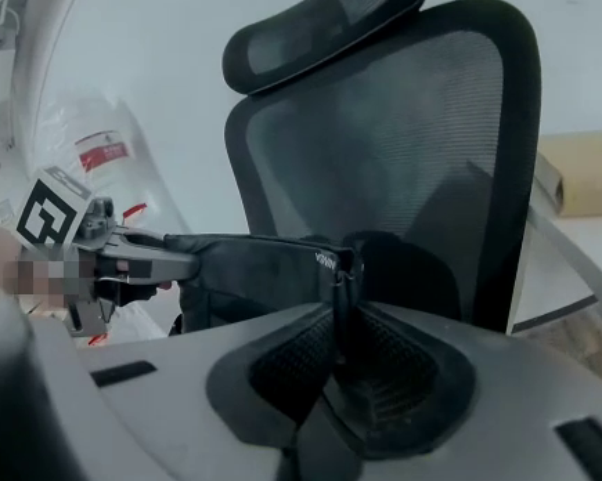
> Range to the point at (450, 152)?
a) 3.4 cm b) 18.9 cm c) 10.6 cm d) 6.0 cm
b
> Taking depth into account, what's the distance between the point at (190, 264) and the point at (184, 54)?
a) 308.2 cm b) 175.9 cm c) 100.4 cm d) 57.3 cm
d
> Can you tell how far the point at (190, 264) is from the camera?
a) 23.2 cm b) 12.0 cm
a
